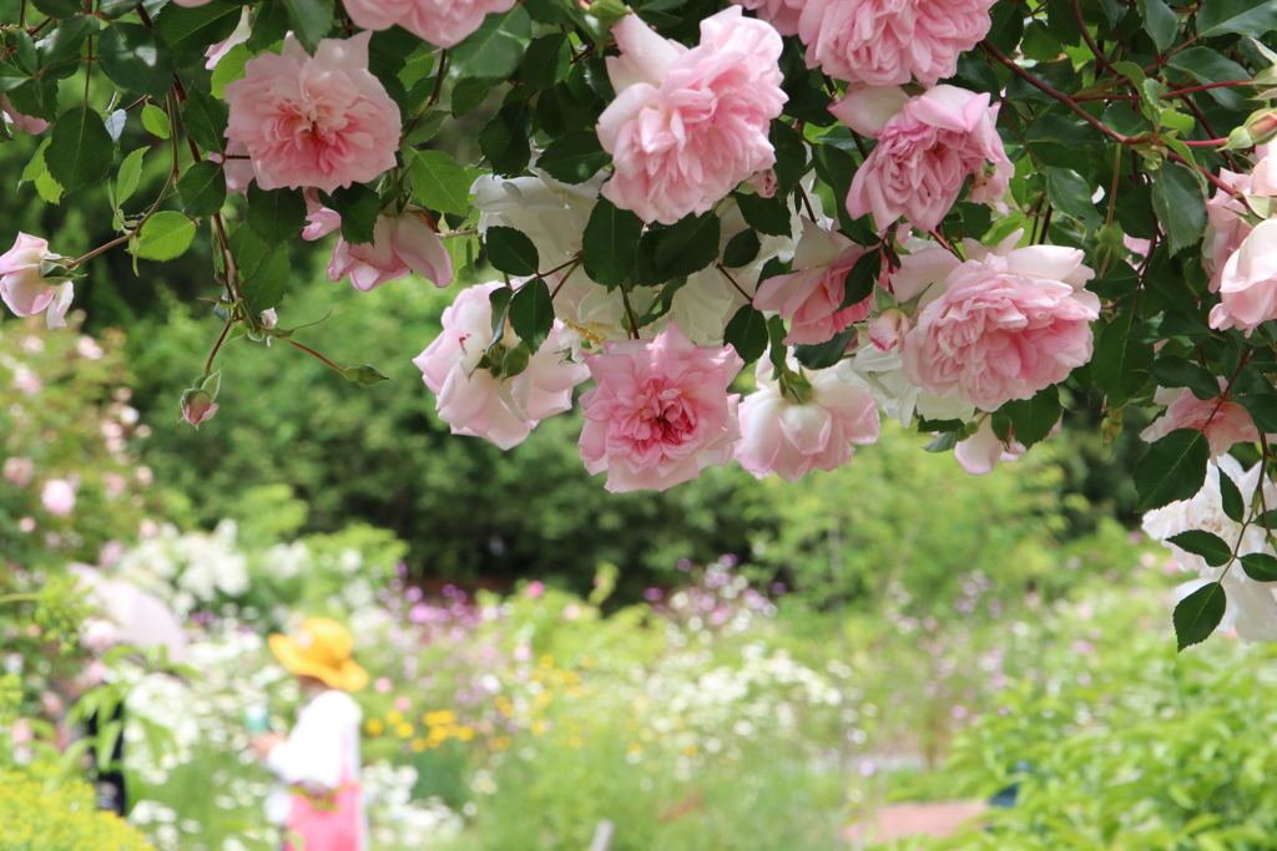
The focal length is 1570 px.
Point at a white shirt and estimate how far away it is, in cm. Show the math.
Location: (316, 750)
Edge pixels: (271, 821), (352, 698)
Span in the image = sqrt((352 - 271)^2 + (821 - 698)^2) = 147 px
Real span ≈ 45.8 cm
Depth = focal length * real span / span in the image = 1570 * 45.8 / 147 = 489.2 cm
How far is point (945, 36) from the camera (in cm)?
110.7
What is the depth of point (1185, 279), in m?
1.360
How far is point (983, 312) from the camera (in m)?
1.178
